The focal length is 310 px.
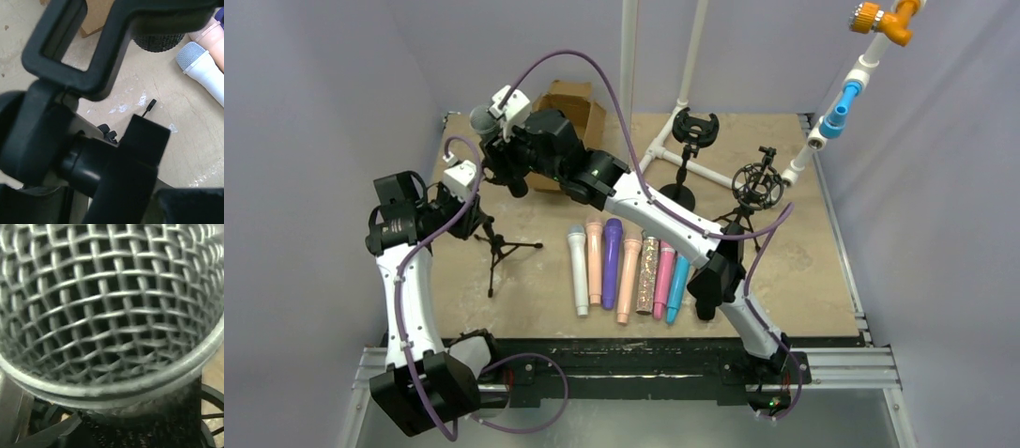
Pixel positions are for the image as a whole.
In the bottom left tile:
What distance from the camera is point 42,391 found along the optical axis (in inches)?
3.65

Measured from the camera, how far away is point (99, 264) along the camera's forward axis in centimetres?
8.2

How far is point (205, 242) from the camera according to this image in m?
0.091

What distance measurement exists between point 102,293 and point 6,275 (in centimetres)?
2.6

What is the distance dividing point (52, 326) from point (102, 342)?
14mm

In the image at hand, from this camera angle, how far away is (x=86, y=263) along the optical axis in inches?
3.25

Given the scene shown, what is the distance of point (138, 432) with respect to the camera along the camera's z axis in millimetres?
110

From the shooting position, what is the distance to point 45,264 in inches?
3.35

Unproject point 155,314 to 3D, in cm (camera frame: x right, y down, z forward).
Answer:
(1.2, -0.6, 8.4)

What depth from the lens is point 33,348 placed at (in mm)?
89

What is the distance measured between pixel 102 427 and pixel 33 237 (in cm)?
6.6

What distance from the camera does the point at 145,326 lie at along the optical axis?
84 mm

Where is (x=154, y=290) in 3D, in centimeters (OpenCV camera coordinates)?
(1.2, -1.2, 8.3)

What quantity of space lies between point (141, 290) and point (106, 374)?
25 millimetres

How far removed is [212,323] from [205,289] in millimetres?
12

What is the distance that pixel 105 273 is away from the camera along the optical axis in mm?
82

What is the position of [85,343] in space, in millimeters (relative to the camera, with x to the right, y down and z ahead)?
(-7, 2, 85)

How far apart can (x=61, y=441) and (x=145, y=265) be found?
0.054m
